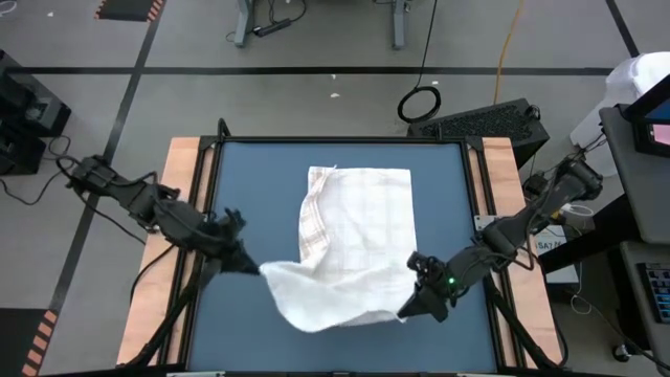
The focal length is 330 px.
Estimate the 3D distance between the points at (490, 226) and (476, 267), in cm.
12.0
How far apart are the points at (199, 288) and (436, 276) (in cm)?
44.6
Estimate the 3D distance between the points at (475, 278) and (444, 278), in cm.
9.3
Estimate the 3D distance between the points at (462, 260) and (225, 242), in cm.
46.1
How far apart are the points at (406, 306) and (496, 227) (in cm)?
23.9
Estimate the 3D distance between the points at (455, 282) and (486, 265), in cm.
9.7
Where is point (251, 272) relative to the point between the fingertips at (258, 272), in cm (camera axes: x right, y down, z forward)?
-1.1, -0.2, -0.8
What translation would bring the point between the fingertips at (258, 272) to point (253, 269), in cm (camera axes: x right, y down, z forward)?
-0.6, -0.9, -1.2
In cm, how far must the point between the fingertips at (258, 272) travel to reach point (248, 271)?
2.1
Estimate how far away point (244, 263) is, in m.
0.66
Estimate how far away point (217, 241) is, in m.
0.63
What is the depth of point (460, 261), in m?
0.59
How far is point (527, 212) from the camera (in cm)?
65.1
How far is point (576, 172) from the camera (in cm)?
70.1
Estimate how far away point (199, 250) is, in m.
0.64
